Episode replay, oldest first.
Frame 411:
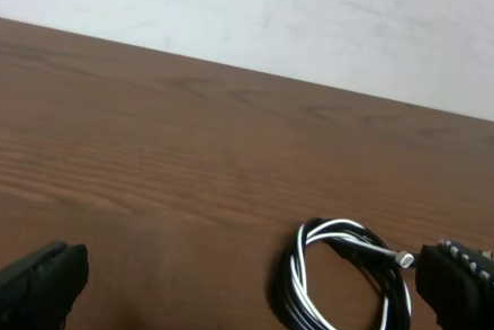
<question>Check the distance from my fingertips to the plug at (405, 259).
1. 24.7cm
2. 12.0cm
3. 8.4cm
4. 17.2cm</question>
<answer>1</answer>
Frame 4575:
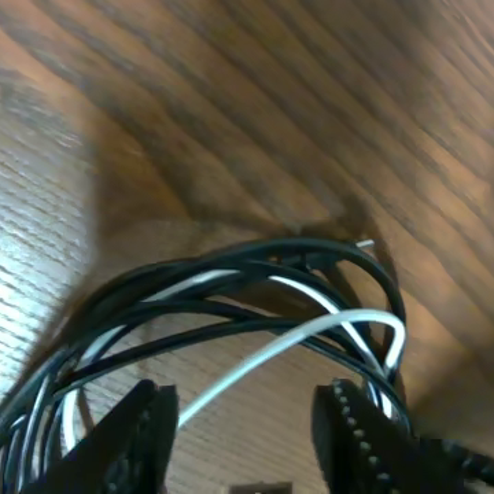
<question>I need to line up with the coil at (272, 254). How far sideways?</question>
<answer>0.9cm right</answer>
